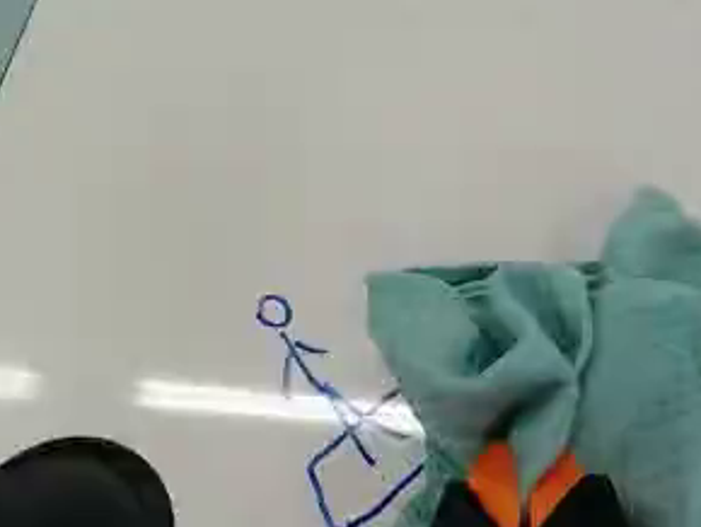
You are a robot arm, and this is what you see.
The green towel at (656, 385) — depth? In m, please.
~0.152 metres

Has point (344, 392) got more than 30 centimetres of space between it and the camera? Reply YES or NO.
NO

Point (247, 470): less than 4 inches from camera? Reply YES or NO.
NO

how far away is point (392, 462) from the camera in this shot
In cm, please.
~21.9 centimetres

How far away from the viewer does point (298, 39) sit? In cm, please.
~33.0 centimetres

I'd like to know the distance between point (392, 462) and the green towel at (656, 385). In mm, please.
~108 millimetres

